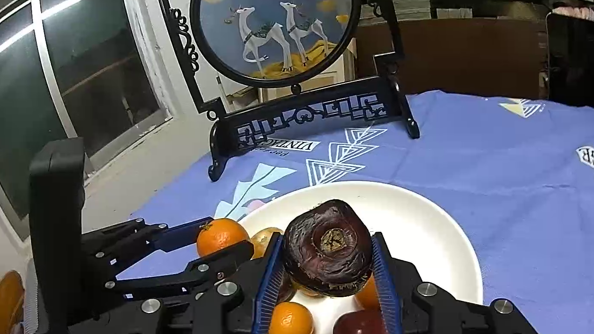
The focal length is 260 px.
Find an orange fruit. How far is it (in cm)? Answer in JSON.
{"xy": [220, 233], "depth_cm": 18.1}
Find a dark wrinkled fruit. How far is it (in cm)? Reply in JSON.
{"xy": [327, 245], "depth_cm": 10.7}
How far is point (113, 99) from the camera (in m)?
0.975
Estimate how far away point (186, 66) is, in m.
0.422
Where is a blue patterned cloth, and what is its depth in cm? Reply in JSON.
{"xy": [518, 206], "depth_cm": 23.5}
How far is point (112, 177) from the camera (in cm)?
94.9
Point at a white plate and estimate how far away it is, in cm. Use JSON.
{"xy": [434, 241], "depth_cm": 22.1}
